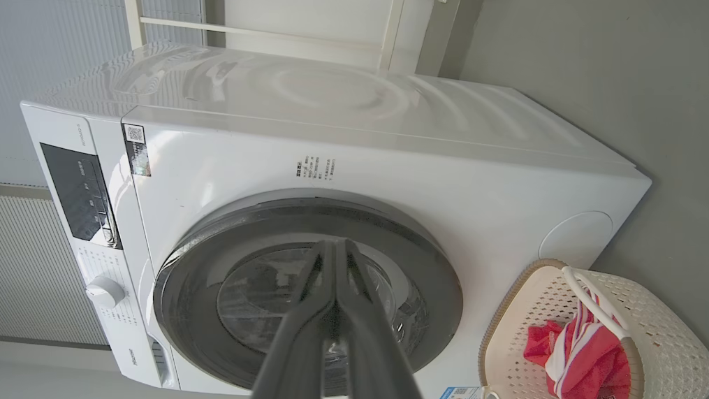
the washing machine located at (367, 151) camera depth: 44 cm
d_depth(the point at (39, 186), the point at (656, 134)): 83 cm
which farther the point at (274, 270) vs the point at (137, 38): the point at (137, 38)
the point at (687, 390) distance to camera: 36 cm
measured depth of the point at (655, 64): 54 cm
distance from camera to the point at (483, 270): 55 cm
